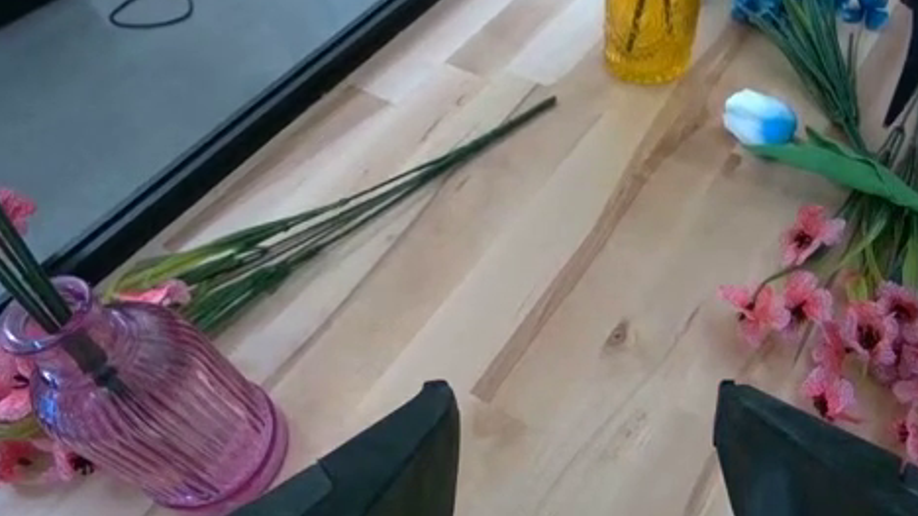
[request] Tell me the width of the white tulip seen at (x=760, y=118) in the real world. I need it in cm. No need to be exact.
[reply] My estimate is 4cm.
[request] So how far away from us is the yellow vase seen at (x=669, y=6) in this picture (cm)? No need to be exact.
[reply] Maybe 40cm.
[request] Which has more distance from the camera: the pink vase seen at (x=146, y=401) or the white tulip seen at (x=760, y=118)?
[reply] The farther one is the white tulip.
